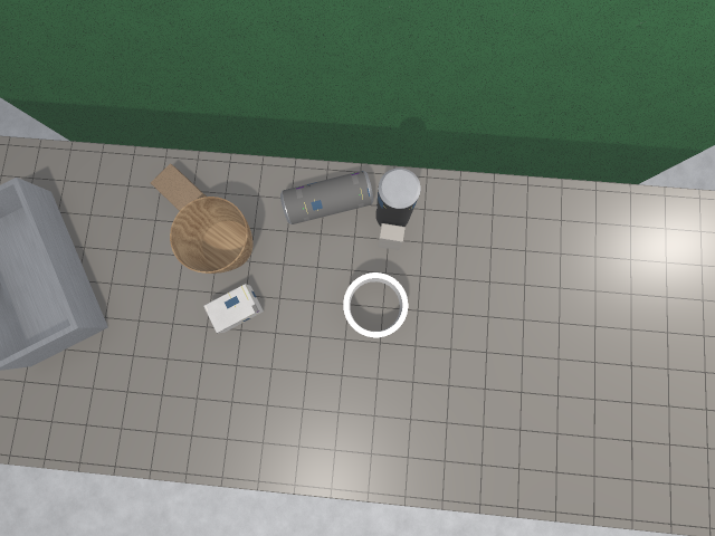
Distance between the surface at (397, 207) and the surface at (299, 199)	16 cm
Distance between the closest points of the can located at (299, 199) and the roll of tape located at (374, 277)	10 cm
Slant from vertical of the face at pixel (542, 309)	90°
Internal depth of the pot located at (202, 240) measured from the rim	7 cm
